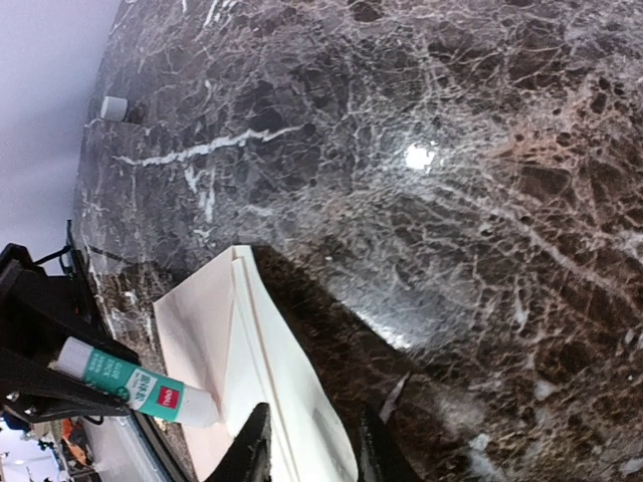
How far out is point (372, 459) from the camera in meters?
0.078

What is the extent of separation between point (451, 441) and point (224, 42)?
0.213 m

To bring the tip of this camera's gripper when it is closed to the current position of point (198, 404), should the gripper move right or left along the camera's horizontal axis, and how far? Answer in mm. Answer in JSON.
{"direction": "left", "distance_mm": 59}

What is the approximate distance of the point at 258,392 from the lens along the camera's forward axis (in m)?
0.140

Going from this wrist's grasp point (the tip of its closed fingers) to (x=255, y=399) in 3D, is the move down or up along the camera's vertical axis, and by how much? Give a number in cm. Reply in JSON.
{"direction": "down", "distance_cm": 1.8}

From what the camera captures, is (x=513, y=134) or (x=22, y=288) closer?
(x=513, y=134)

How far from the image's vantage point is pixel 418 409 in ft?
0.305

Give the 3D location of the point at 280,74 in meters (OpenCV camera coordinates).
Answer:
(-0.014, -0.072, 0.136)

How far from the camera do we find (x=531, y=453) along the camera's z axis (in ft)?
0.223

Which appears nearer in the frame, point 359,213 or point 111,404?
point 359,213

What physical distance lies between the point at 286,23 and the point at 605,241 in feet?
0.483

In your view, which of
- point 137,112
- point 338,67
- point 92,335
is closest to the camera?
point 338,67

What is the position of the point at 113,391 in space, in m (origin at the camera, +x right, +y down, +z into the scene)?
(-0.096, 0.072, 0.136)

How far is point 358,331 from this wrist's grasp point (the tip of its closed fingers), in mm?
31

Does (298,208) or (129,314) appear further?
(129,314)

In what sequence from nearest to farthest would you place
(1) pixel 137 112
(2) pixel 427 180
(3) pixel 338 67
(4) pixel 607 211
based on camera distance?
(4) pixel 607 211 < (2) pixel 427 180 < (3) pixel 338 67 < (1) pixel 137 112

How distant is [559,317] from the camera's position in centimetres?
6.8

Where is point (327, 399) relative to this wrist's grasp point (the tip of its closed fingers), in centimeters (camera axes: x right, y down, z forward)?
(0.5, 0.4, 2.1)

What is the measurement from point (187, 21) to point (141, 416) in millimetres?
336

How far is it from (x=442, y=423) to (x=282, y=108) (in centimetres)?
12.9

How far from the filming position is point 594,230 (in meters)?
0.062

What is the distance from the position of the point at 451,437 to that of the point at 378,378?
0.100ft

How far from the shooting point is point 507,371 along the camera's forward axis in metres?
0.076

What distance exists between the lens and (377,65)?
0.104m

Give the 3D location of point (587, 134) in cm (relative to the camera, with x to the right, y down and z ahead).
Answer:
(6.7, -2.6, 6.2)

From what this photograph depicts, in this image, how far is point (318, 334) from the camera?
12.0 centimetres
